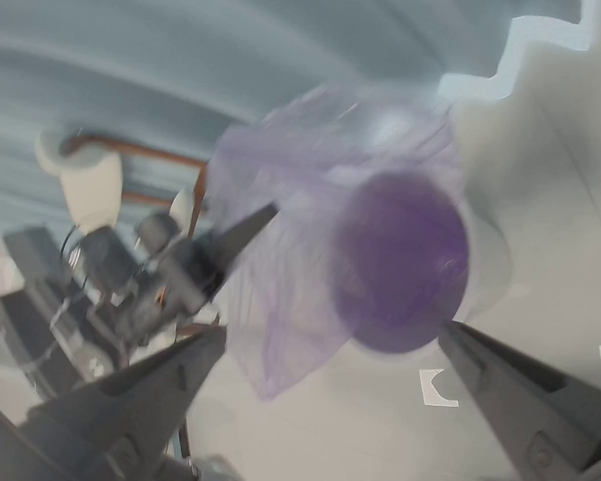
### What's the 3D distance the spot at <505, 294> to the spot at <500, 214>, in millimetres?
approximately 139 mm

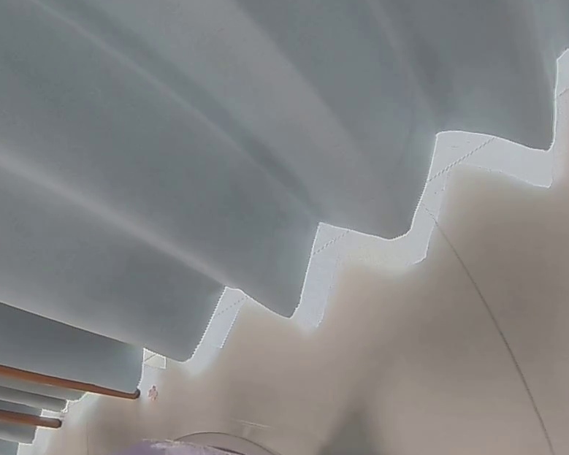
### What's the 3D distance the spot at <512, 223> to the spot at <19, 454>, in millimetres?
approximately 1300 mm

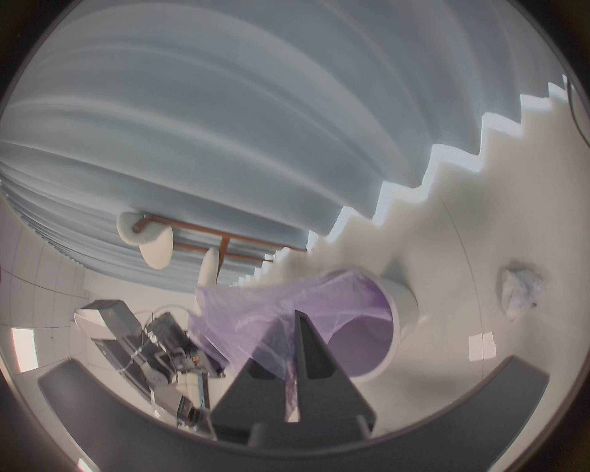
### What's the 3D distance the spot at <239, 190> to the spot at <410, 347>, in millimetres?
approximately 630 mm

